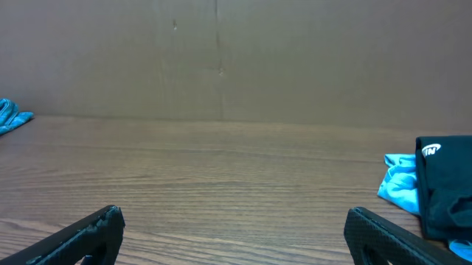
<question>Camera-to-white logo located at (x=430, y=149) range, in inches?</question>
<answer>13.8in</answer>
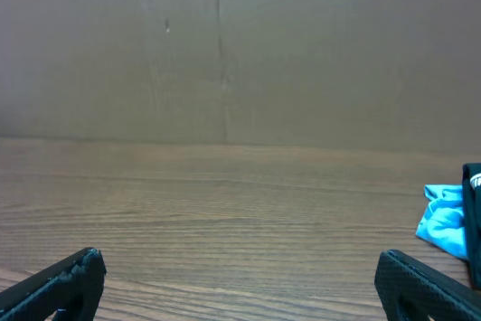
<question>Camera-to-white logo located at (x=480, y=179) range, in inches?</question>
<answer>13.8in</answer>
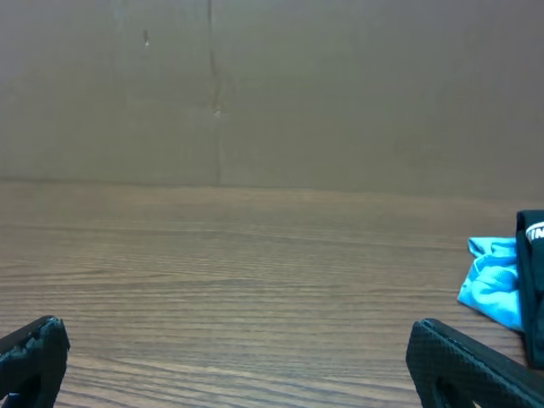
<question>Camera-to-white logo located at (x=538, y=230) range, in inches?</question>
<answer>13.8in</answer>
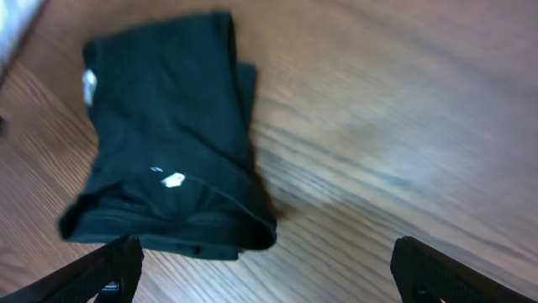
<question>Camera-to-black T-shirt located at (x=172, y=193) range, in inches?</question>
<answer>8.1in</answer>
